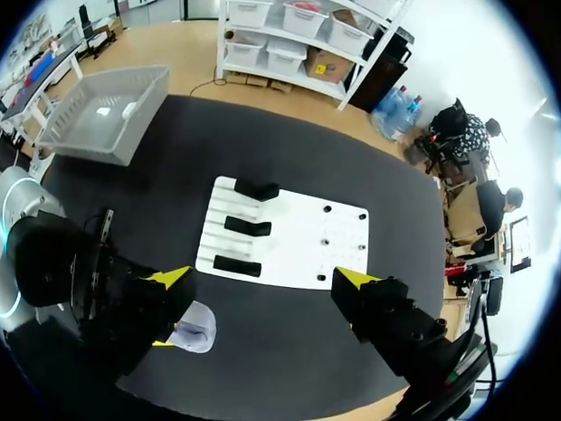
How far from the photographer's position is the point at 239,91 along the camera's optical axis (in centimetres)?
133.9

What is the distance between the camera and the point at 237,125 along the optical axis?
353 mm

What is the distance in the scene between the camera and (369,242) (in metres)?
0.350

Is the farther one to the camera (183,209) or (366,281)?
(183,209)

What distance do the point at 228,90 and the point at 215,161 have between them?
1389 mm

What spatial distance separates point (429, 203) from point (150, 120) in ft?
2.480

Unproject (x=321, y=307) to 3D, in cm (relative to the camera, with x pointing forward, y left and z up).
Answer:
(29.3, -7.2, -16.6)

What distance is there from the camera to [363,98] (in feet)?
4.843

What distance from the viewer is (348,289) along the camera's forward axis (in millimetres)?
90

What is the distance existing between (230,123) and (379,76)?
1.595m

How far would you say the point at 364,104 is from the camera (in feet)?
5.092

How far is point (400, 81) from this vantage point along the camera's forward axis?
4.358 ft

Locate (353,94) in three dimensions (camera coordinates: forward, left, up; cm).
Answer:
(147.1, -70.4, 107.9)

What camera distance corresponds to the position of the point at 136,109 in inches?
8.80

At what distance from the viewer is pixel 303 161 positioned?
36.4 cm

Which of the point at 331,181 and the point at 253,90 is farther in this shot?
the point at 253,90

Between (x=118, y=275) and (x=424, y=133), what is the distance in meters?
2.865

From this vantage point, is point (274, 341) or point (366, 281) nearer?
point (366, 281)

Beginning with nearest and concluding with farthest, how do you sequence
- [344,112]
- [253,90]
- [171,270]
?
1. [171,270]
2. [253,90]
3. [344,112]

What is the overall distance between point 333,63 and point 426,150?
1.247 meters

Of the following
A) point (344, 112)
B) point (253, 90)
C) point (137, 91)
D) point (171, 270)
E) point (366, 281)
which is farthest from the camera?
point (344, 112)

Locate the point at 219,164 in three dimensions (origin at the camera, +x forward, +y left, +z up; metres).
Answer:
(0.320, 0.108, 0.082)

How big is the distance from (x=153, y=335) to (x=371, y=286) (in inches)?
3.78
